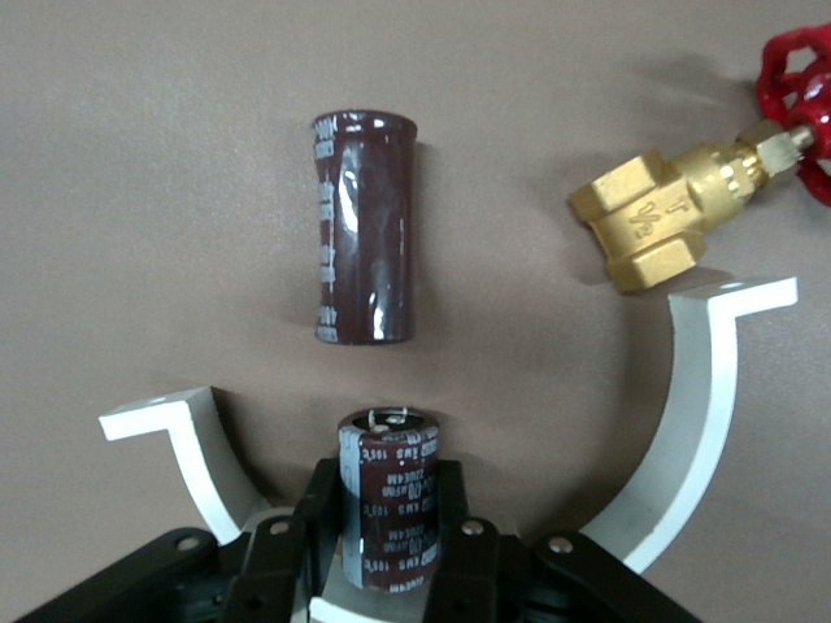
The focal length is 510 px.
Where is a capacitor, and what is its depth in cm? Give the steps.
Position in the image: (387, 444)
Edges: (388, 408), (388, 592)
Size in pixels = 592 - 408 = 184 px
True size: about 5.3 cm
Depth = focal length * true size / size in pixels = 510 * 5.3 / 184 = 14.7 cm
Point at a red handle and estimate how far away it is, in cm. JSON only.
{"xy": [792, 90], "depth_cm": 13.4}
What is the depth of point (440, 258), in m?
0.160
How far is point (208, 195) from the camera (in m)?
0.158
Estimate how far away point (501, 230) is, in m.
0.159
